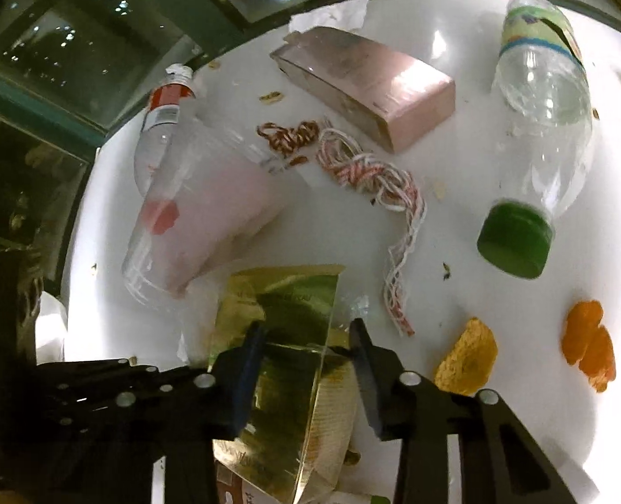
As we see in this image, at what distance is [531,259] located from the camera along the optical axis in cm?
7.6

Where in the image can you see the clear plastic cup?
(201, 211)

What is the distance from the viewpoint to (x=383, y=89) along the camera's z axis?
0.443ft

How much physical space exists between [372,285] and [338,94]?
0.122 metres

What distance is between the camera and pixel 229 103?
0.257 meters

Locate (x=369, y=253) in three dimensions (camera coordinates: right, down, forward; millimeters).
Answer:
(32, 1, 145)

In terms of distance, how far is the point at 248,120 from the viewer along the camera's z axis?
0.230m

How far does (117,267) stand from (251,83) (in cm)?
27.2

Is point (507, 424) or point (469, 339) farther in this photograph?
point (469, 339)

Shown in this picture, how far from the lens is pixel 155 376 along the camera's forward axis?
136mm

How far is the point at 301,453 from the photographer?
0.088m

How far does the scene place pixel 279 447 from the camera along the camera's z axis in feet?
0.301

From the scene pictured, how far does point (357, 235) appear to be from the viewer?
15.2 centimetres

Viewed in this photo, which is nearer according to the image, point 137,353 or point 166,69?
point 137,353

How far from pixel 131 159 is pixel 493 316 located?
0.498 m

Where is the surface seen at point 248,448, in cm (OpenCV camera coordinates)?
(-2.8, 8.9, 9.6)

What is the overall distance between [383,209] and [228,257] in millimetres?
102

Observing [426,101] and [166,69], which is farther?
[166,69]
